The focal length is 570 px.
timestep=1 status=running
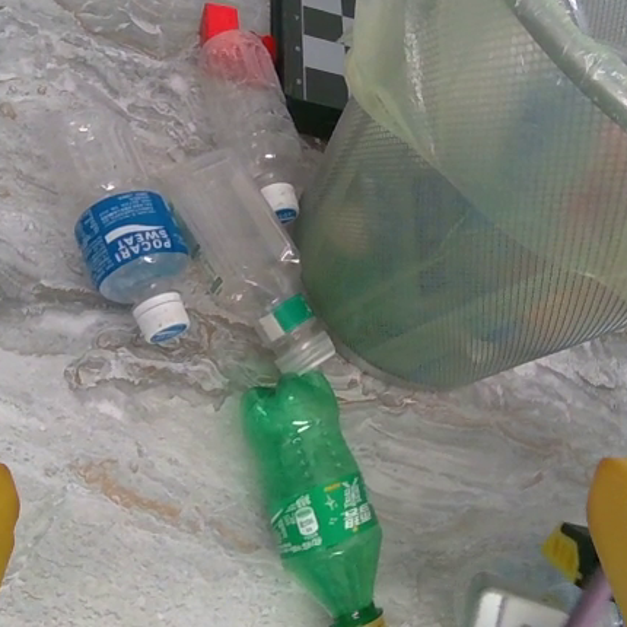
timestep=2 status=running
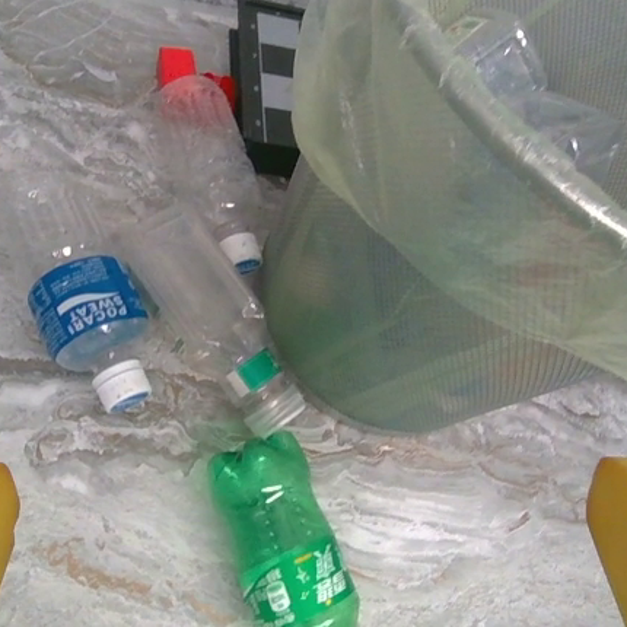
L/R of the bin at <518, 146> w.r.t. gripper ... right
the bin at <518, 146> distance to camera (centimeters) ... 17
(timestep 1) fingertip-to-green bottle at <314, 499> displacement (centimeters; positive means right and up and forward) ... [1, -18, 16]
